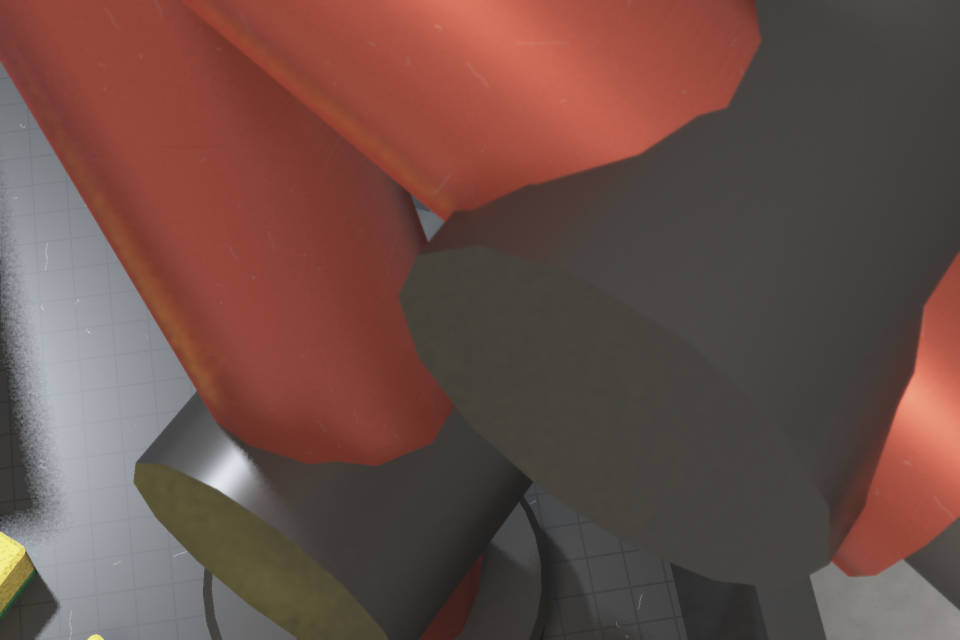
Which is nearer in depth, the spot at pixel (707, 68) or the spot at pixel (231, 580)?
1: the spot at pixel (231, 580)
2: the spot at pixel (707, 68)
2: the spot at pixel (707, 68)

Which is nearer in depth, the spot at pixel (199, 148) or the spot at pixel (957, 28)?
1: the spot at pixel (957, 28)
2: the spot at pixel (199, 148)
1: the spot at pixel (957, 28)

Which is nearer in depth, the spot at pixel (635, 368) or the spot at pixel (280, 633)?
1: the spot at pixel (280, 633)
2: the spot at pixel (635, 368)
2: the spot at pixel (635, 368)

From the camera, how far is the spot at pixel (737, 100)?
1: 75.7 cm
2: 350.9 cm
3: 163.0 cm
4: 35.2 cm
4: 35.2 cm

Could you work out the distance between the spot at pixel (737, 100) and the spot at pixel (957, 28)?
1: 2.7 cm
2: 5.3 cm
2: 5.3 cm

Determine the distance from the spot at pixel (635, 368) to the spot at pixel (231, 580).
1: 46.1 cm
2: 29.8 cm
2: 29.8 cm

